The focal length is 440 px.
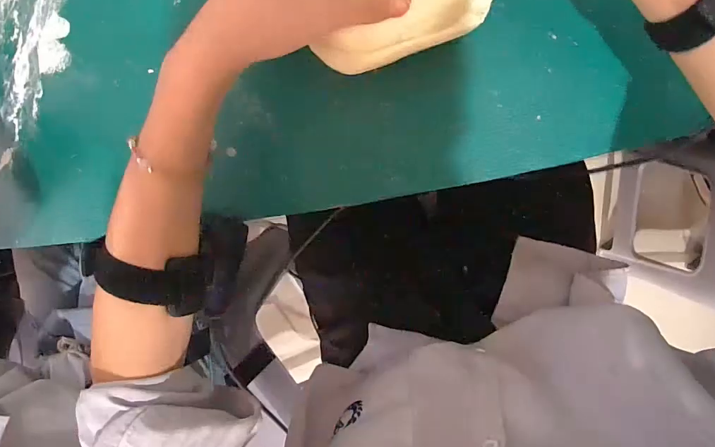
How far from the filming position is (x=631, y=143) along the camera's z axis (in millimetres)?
294

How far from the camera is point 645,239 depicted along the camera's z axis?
0.912 m

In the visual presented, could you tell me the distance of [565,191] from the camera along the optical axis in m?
0.462

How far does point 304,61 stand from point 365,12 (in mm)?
76

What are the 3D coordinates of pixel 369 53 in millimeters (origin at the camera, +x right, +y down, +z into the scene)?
(7, -99, 241)

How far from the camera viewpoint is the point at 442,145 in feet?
0.988

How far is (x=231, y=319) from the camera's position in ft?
2.254

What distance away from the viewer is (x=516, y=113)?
0.293 m

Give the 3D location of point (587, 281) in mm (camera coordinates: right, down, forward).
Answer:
(228, 67, 394)

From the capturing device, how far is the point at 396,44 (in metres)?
0.237

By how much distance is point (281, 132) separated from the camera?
0.300 meters

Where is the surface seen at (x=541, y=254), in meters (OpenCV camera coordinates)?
(0.185, 0.036, 0.414)

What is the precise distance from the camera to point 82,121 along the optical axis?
0.320 metres
